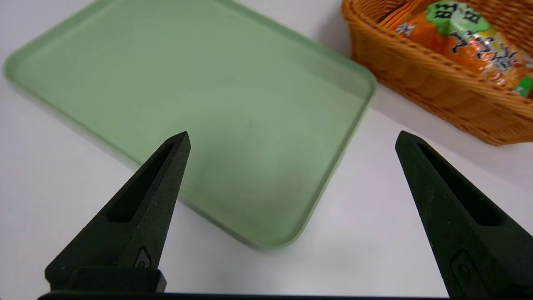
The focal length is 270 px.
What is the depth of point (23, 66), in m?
0.32
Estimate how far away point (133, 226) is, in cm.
7.1
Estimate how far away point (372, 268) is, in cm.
25.8
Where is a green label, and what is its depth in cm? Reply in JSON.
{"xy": [454, 17], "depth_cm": 31.4}
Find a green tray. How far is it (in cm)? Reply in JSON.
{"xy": [154, 69], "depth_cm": 33.3}
